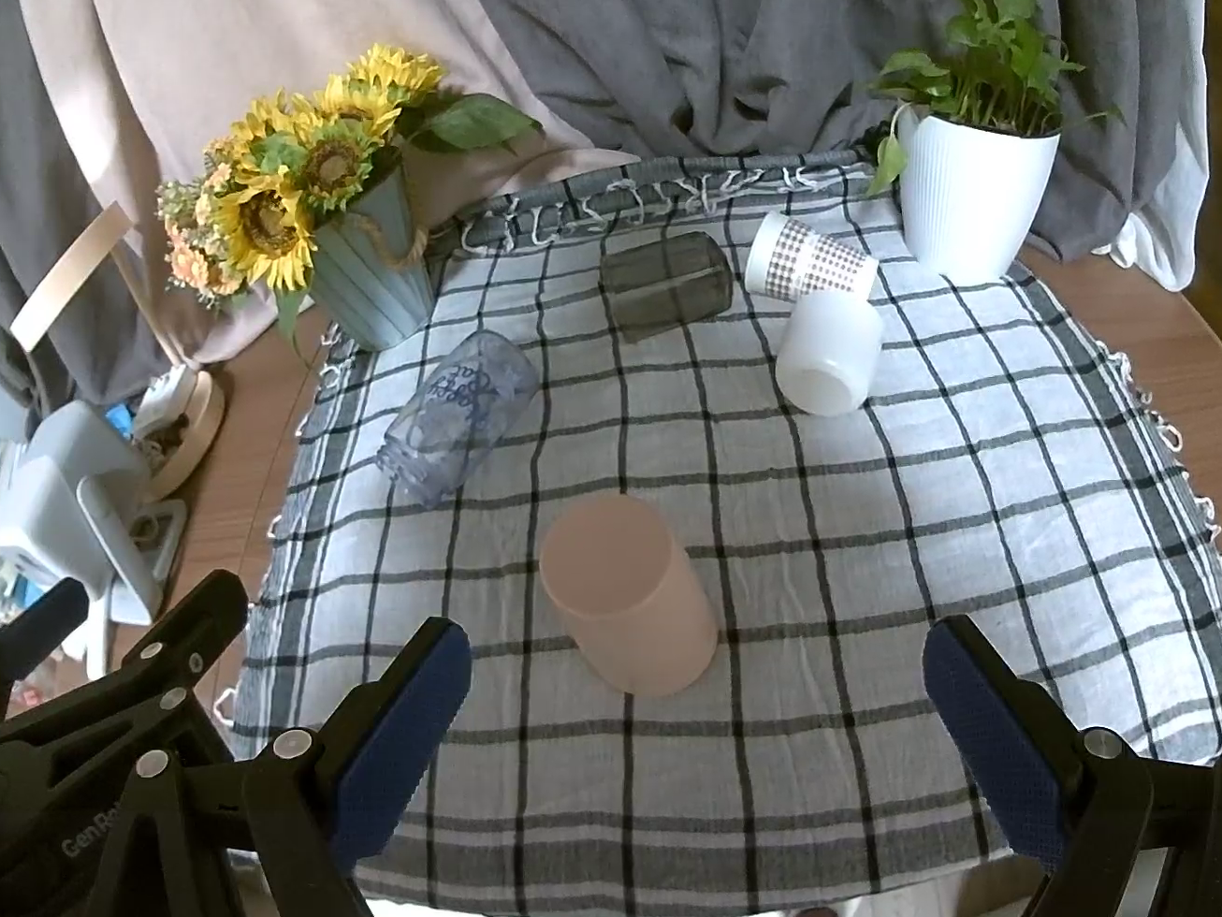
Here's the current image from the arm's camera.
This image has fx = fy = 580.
Input: Is the list [the white cup @ (830, 345), the pink cup @ (622, 586)] already sorted by image x from smallest to largest, with x growing rightward?
(1) no (2) yes
Output: 1
Input: In OpenGL-style texture coordinates with v = 0 at the bottom of the image, which has the smaller v, the white cup @ (830, 345) or the pink cup @ (622, 586)?
(1) the white cup (2) the pink cup
Output: 2
Input: If both were identical tools, which would look larger to this wrist camera, the pink cup @ (622, 586) or the white cup @ (830, 345)?
(1) the pink cup (2) the white cup
Output: 1
Input: To place a cup beside the pink cup @ (622, 586) on the side away from the white cup @ (830, 345), should it go left or right of the pink cup @ (622, 586) in the image?
(1) right (2) left
Output: 2
Input: Is `depth(the pink cup @ (622, 586)) - depth(the patterned paper cup @ (793, 261))` negative or positive?
(1) positive (2) negative
Output: 2
